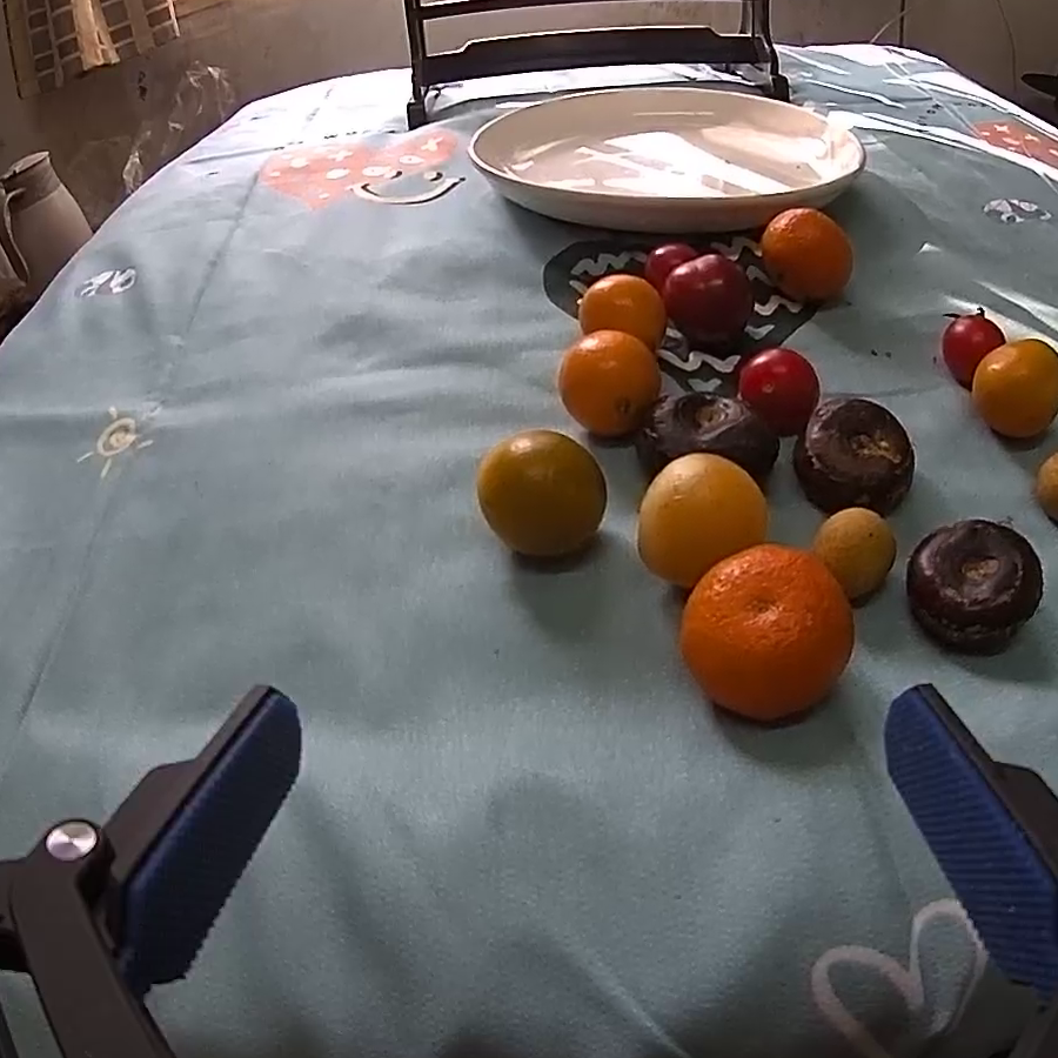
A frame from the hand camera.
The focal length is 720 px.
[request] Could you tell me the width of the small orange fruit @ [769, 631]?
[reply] roughly 43 mm
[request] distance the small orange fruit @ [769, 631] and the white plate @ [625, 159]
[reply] Somewhere around 399 mm.
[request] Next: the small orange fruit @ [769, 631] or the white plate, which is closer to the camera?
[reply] Going with the small orange fruit.
